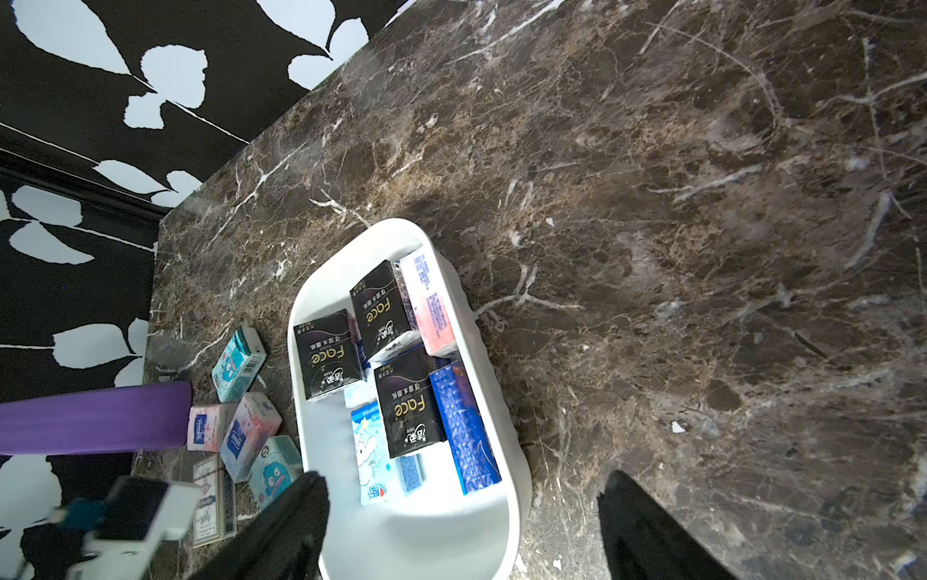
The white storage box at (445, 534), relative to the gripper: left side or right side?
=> For the white storage box at (445, 534), it's left.
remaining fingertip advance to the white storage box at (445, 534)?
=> Around 9.0 centimetres forward.
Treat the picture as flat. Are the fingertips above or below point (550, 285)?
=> The fingertips appear below point (550, 285) in the picture.
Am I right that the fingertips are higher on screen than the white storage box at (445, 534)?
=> Yes.
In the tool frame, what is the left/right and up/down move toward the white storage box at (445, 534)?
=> Move 1.1 centimetres left and 18.3 centimetres down.
